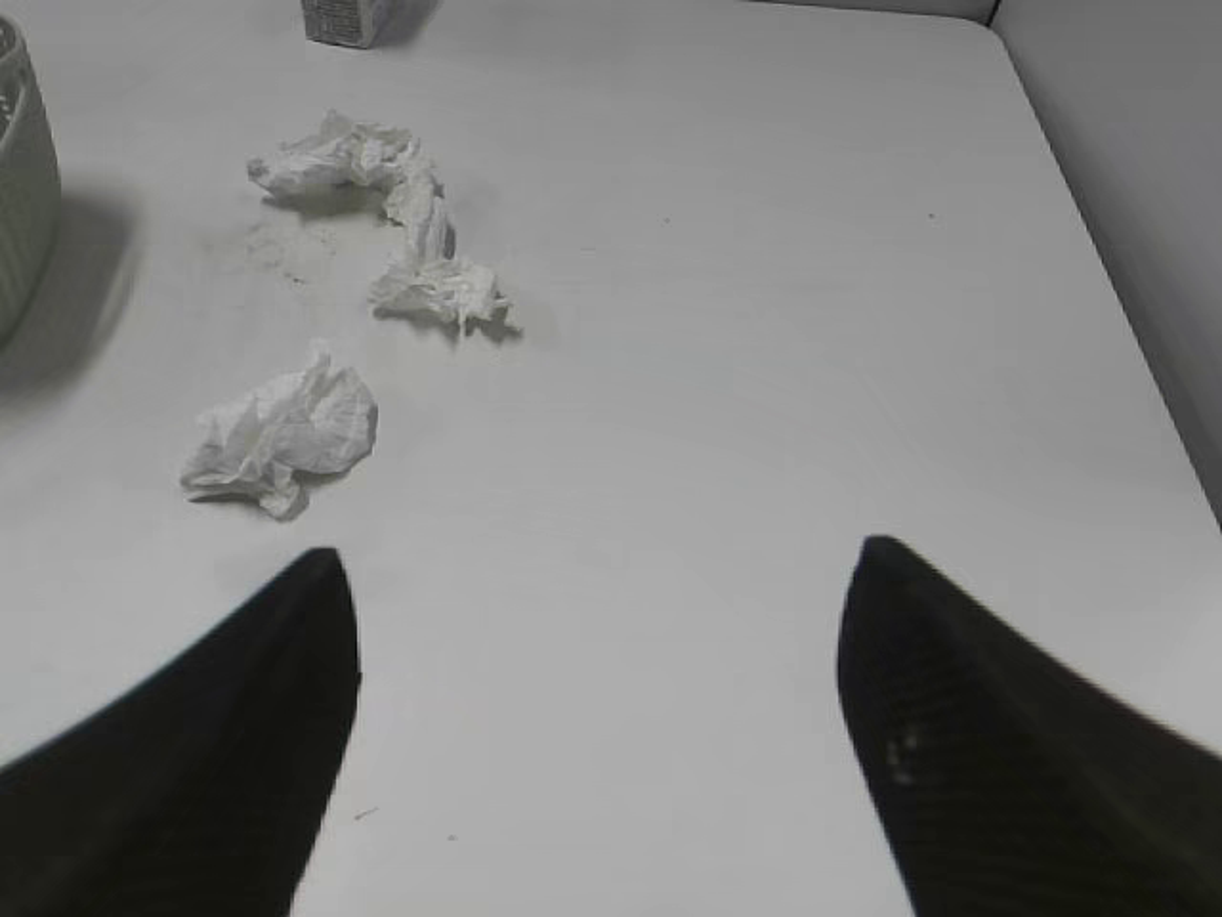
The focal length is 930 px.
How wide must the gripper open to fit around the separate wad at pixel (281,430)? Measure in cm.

4.4cm

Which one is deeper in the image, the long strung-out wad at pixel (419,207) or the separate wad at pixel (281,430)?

The long strung-out wad

